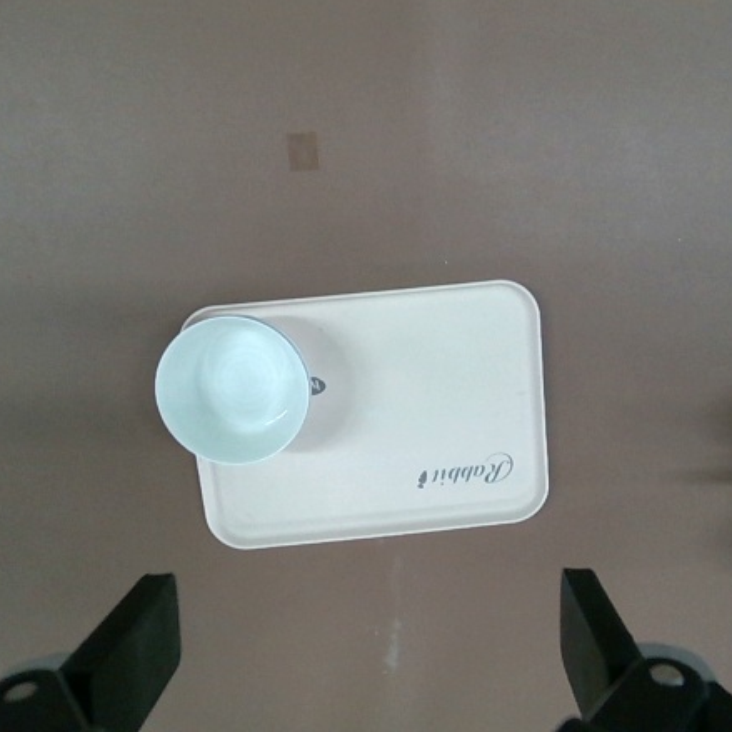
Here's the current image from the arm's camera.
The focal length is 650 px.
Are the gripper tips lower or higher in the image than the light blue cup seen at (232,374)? Lower
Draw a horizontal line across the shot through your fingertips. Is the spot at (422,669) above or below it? Below
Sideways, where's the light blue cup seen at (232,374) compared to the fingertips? Left: 14.3 cm
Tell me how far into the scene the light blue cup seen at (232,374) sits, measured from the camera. 54.4 cm
